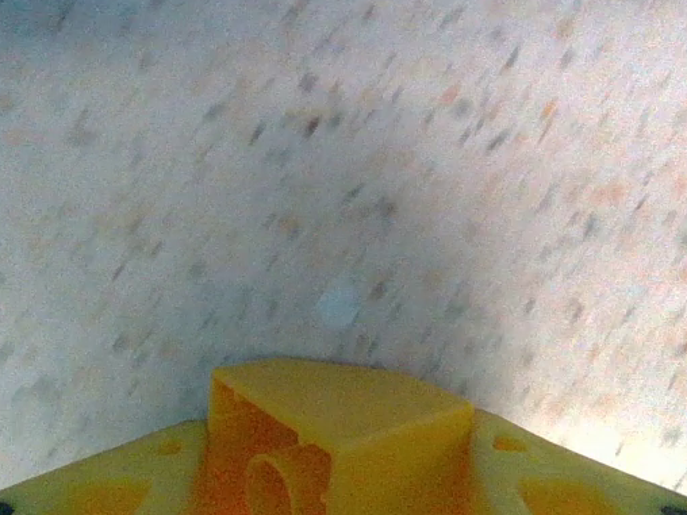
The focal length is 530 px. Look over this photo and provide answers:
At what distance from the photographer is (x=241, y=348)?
3.75 inches

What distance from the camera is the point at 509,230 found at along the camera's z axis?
9.3 centimetres

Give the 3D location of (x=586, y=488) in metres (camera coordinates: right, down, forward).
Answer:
(0.032, 0.030, 0.069)

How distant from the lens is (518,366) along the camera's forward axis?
98mm

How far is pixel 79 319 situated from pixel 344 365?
1.92 inches

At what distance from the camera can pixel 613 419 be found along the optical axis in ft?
0.33

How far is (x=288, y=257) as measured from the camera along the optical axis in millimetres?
93

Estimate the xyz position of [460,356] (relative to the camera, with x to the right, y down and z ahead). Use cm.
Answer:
(2.1, 1.8, 9.7)

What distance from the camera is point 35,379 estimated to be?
0.10 meters

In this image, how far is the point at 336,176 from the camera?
9.1cm

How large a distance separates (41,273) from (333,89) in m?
0.06

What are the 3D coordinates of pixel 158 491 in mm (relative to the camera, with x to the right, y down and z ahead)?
(-24, 30, 66)

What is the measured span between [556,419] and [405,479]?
0.137 ft

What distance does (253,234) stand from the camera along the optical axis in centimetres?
9.2

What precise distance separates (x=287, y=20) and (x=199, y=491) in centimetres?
7.4

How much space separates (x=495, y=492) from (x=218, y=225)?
0.06 meters

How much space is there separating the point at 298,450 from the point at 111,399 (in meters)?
0.04

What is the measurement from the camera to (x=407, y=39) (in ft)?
0.29
